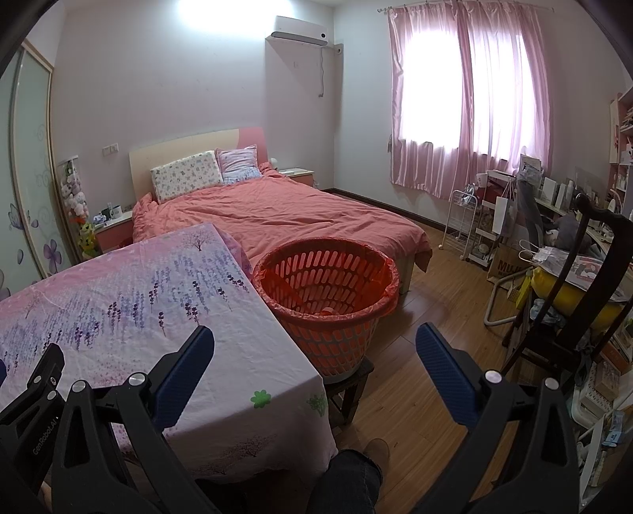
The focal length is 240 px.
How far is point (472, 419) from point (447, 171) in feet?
8.098

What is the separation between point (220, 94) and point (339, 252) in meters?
2.446

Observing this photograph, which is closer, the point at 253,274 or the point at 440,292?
the point at 253,274

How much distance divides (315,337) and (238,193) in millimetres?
1797

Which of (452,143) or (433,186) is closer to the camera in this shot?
(452,143)

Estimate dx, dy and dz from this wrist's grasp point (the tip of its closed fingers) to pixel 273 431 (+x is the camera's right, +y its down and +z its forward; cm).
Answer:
(-5.5, 17.8, 11.3)

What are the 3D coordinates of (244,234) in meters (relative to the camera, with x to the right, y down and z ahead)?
(-0.366, -0.114, 1.192)

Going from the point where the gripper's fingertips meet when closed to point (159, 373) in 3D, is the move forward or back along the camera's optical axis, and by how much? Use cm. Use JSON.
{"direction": "back", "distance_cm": 6.5}

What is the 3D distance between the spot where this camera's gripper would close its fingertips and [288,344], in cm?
19.2

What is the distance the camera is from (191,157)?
196.3 cm

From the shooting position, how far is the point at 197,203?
1752mm

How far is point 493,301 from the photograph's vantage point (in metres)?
1.346

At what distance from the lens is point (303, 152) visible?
291.7cm

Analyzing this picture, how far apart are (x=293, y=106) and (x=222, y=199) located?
1621mm

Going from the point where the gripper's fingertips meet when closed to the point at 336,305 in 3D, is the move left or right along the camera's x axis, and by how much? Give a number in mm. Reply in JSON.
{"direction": "right", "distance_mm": 52}

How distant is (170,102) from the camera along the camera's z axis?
5.622 ft

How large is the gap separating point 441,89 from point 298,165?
195.6 centimetres

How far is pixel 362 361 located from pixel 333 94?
10.967ft

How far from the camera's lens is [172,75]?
1579 mm

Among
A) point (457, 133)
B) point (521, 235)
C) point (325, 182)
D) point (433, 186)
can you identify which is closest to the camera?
point (521, 235)

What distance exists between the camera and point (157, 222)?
54.60 inches

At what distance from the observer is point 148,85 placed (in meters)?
1.477

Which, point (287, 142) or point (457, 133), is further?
point (287, 142)

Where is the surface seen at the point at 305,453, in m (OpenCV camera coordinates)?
(-0.018, 0.307, 0.291)

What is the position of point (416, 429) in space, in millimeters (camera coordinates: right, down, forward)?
(390, 676, 719)

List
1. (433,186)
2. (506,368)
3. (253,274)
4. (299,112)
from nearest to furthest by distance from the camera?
(253,274) → (506,368) → (433,186) → (299,112)

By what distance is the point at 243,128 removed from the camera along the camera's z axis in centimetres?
229.2
